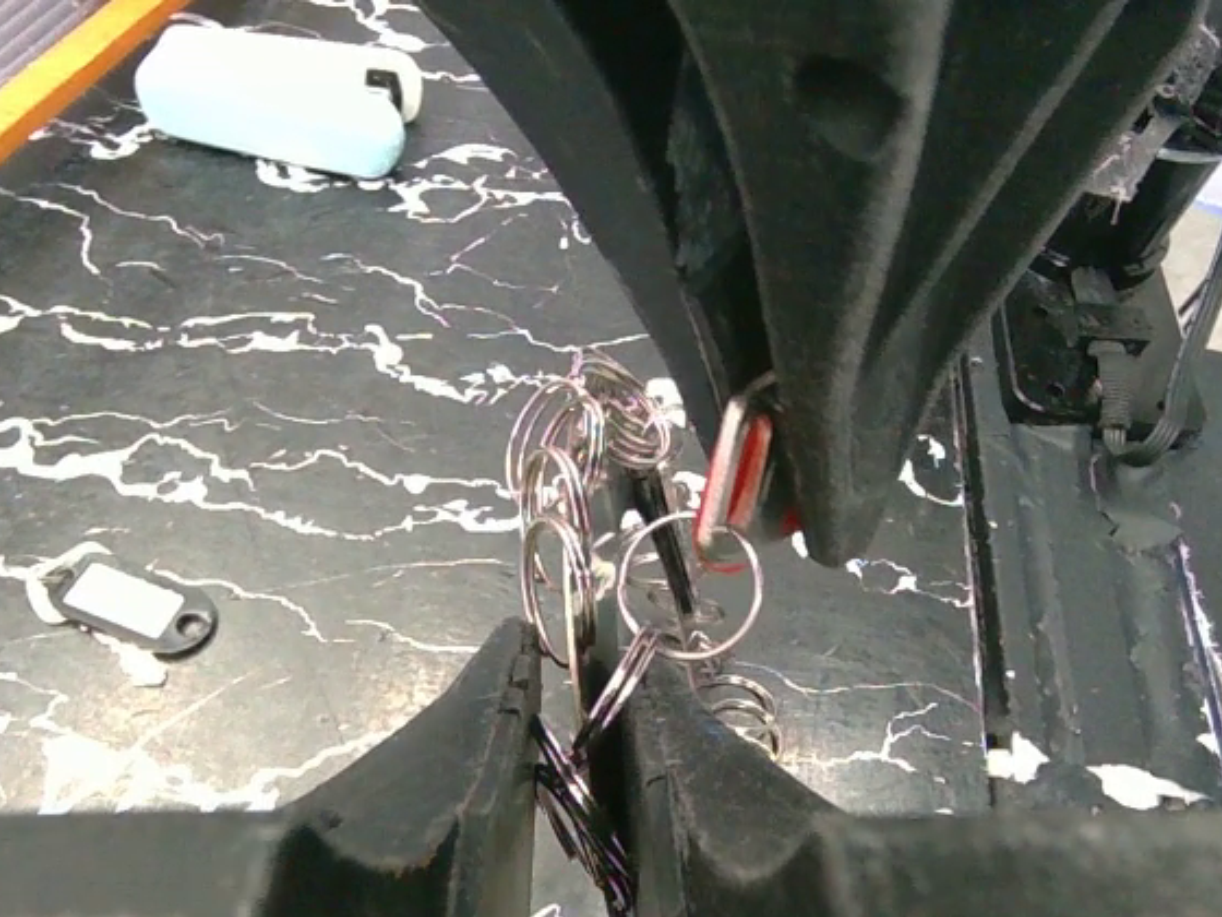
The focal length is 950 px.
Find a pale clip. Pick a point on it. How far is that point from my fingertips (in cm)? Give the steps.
Where the fingertips would meet: at (581, 646), depth ≈ 14.9 cm
Pale clip: at (278, 99), depth ≈ 36.0 cm
Ahead = object depth - fingertip depth = 36.0 - 14.9 = 21.1 cm
Right of the fingertips ≈ -12.0 cm
Down from the fingertips ≈ -18.4 cm
Total distance = sqrt(ahead^2 + right^2 + down^2) = sqrt(21.1^2 + (-12.0)^2 + (-18.4)^2) = 30.5 cm
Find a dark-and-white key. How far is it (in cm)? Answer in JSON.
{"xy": [129, 603], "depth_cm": 26.4}
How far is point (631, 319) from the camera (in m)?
0.345
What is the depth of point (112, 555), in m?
0.274
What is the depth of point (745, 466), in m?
0.111
